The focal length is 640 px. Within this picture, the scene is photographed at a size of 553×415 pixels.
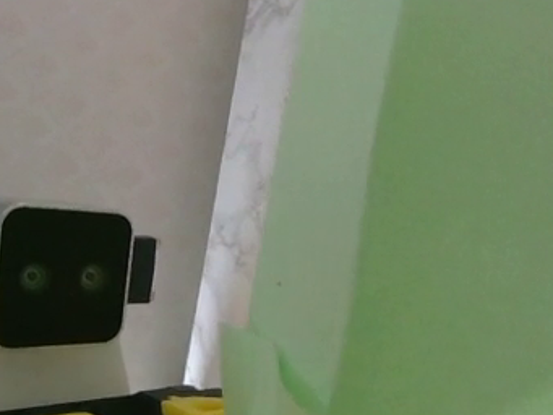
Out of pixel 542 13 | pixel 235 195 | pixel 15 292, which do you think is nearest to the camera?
pixel 15 292

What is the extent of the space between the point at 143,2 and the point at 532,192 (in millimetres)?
561

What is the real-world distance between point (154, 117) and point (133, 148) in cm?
4.2

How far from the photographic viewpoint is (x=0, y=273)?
17.6 cm

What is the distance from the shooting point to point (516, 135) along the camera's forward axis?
0.236m

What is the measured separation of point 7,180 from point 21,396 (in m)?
0.517

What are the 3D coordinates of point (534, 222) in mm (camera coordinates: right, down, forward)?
(90, 5, 228)

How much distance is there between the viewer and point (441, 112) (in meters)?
0.248

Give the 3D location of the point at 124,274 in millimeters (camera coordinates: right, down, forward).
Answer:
(-48, 21, 199)

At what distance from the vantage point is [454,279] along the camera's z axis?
232 mm

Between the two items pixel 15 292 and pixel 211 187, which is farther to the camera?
pixel 211 187

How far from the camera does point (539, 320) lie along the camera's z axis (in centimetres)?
22.0

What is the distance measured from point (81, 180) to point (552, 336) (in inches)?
21.90

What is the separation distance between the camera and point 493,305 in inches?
8.92

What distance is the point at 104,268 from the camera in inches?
7.66

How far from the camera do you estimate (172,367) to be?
0.736m

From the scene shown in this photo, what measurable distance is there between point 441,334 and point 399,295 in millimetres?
20

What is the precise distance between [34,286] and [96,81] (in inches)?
21.01

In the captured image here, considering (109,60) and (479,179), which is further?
(109,60)

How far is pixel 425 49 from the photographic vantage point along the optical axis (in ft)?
0.854

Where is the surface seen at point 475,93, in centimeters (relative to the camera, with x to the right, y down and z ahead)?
(7.5, -4.3, 24.6)

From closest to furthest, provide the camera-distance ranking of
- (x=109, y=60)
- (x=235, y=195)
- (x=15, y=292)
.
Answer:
(x=15, y=292)
(x=235, y=195)
(x=109, y=60)

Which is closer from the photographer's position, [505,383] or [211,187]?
[505,383]
